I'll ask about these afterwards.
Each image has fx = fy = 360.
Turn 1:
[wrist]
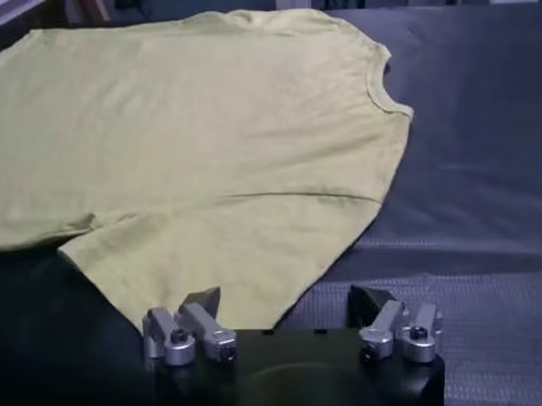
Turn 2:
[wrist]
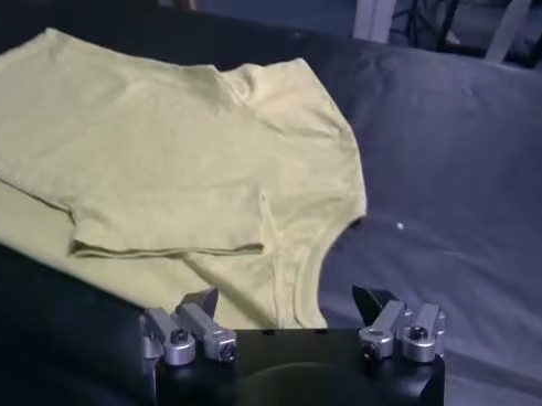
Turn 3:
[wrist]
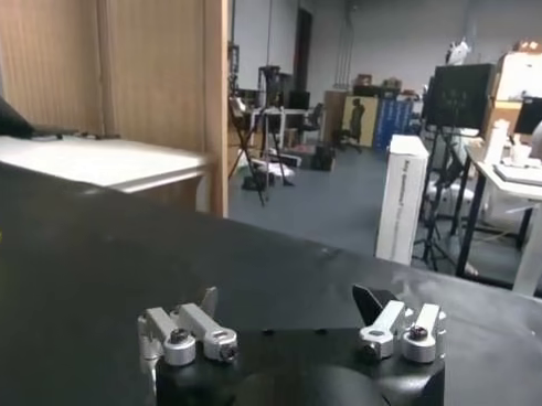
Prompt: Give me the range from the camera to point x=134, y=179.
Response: About 104.1 centimetres.

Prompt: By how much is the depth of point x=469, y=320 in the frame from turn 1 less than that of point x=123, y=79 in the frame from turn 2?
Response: 30.7 centimetres.

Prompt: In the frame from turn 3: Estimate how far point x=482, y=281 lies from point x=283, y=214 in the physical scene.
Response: About 169.5 centimetres.

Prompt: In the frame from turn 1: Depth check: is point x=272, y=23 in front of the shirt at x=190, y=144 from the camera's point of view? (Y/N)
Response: N.

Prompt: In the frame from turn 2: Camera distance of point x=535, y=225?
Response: About 34.9 centimetres.

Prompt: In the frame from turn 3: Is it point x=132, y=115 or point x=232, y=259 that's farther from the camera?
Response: Point x=132, y=115.

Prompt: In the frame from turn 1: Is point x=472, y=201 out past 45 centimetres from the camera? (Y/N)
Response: N.

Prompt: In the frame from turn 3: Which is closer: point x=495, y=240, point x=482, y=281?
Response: Point x=482, y=281.

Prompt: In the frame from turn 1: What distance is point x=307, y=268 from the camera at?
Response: About 24.7 centimetres.

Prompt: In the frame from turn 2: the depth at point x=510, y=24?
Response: About 125.5 centimetres.

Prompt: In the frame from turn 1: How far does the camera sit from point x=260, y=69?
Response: About 46.2 centimetres.

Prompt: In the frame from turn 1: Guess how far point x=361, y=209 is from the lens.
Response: About 28.1 centimetres.

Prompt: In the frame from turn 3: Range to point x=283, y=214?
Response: About 332.0 centimetres.

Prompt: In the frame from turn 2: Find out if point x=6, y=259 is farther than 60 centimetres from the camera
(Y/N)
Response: N.

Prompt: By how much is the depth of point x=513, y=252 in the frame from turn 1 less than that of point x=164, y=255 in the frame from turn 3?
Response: 29.3 centimetres.

